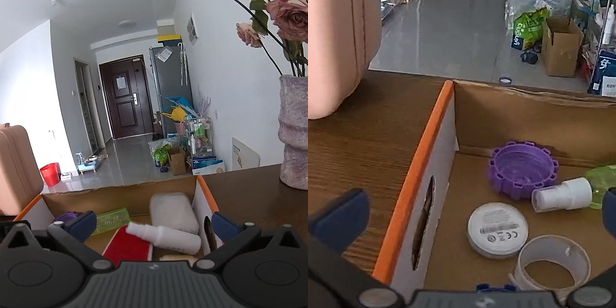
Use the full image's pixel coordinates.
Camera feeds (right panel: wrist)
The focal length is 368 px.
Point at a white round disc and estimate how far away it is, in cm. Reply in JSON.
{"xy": [497, 229], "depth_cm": 23.7}
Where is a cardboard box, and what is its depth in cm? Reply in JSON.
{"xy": [611, 118], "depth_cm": 28.9}
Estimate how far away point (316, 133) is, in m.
0.32
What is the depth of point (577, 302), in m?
0.06
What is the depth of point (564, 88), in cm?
202.3
